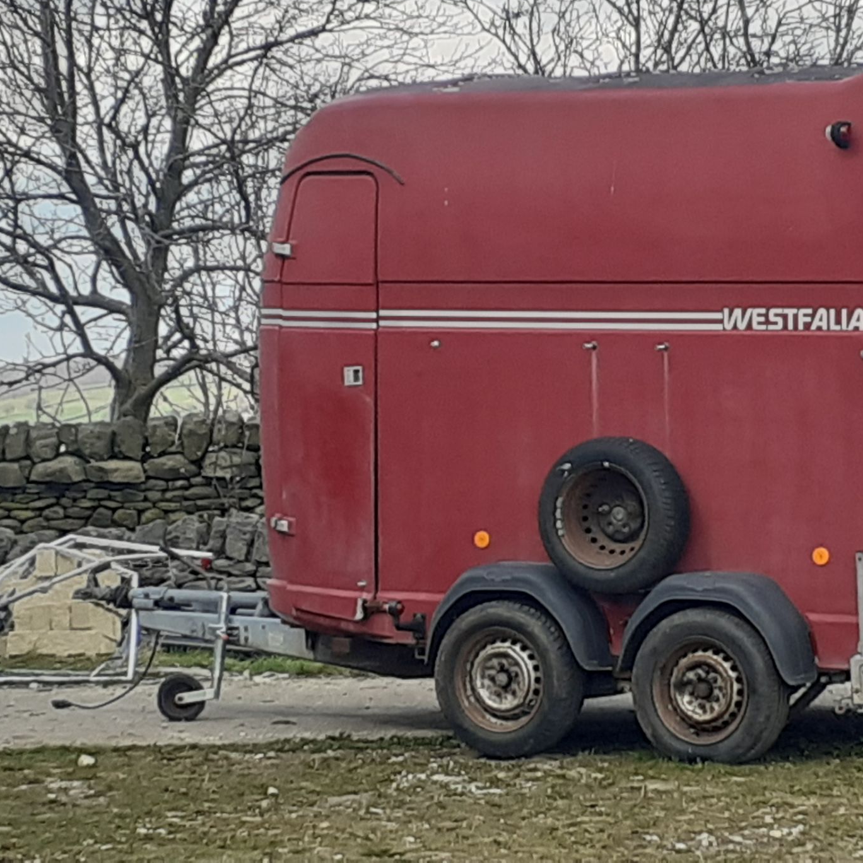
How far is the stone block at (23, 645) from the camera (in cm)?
1530.5
